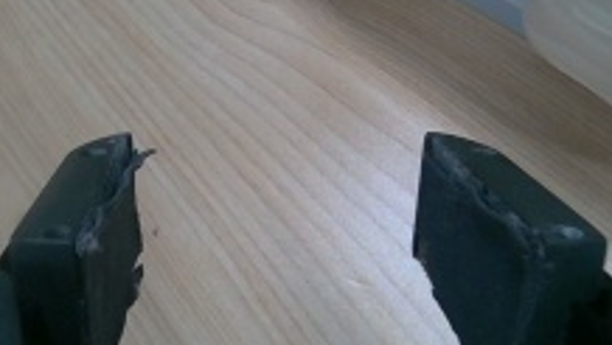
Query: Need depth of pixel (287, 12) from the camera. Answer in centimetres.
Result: 24.1
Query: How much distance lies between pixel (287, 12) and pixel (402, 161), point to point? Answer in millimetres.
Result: 81
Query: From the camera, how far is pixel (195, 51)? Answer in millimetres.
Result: 242
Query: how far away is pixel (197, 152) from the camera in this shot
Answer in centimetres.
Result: 21.9
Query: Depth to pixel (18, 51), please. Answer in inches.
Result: 10.4
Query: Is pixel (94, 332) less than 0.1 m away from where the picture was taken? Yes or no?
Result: Yes
